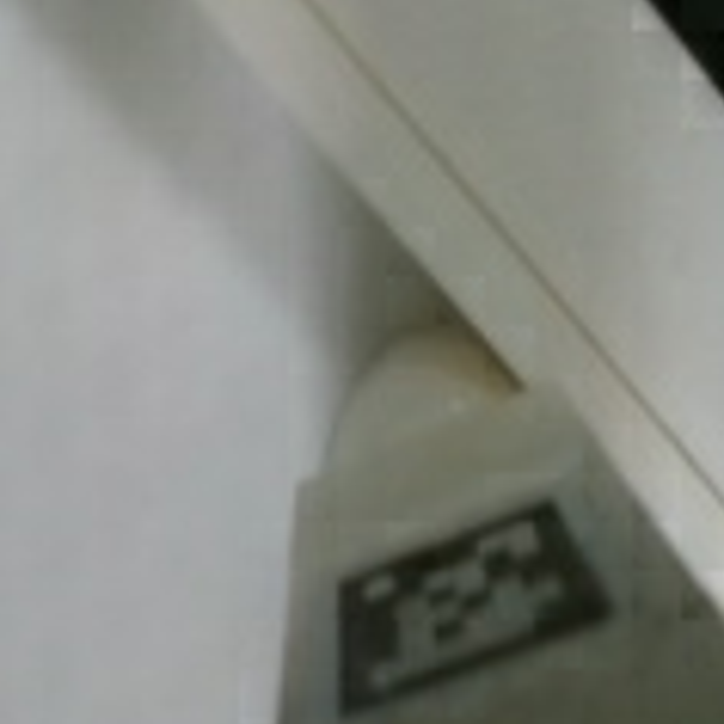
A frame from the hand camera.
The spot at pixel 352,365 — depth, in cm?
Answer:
~13.3 centimeters.
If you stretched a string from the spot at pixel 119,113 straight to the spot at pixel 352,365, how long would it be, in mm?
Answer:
~36 millimeters.
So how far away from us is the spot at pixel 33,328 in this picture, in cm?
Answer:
~13.2 centimeters.
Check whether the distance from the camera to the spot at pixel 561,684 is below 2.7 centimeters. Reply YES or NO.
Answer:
NO.
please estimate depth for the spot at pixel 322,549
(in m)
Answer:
~0.094 meters.
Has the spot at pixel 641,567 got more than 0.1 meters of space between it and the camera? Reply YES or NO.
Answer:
NO.
